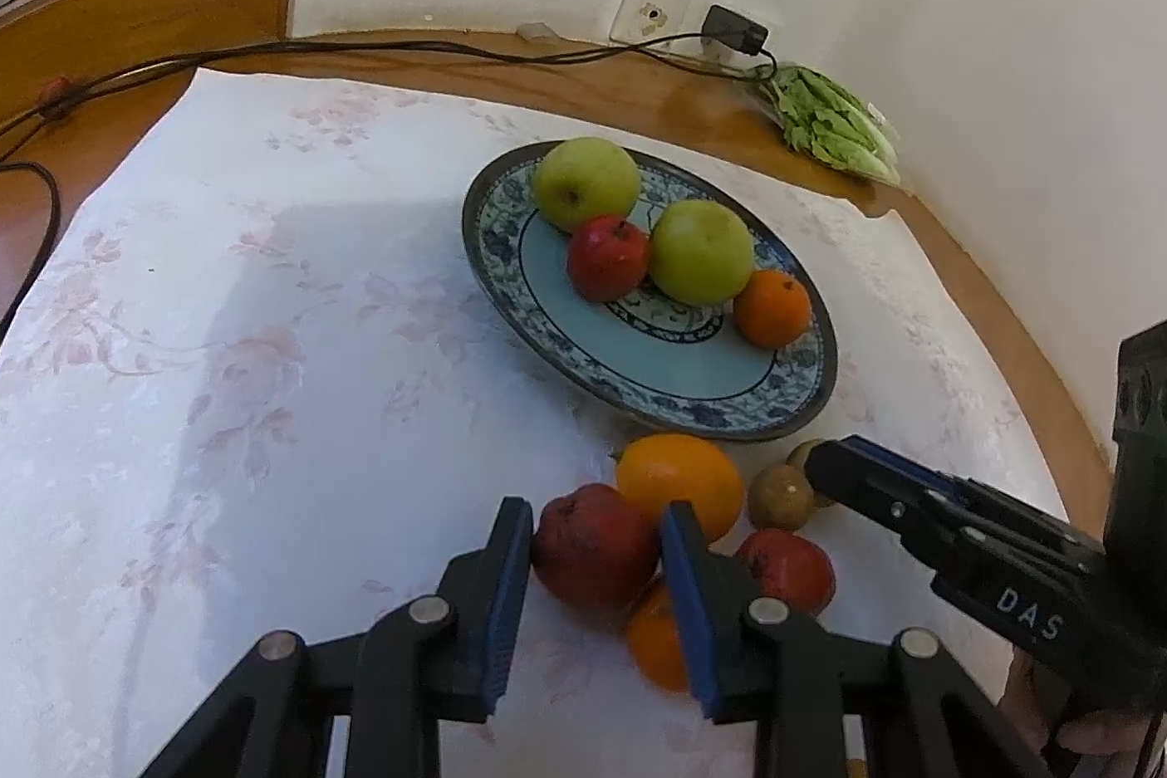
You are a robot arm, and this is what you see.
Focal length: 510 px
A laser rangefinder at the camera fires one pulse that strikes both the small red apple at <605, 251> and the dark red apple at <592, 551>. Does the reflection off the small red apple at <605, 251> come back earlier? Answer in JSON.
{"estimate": "no"}

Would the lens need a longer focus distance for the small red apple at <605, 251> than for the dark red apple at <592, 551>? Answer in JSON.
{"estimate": "yes"}

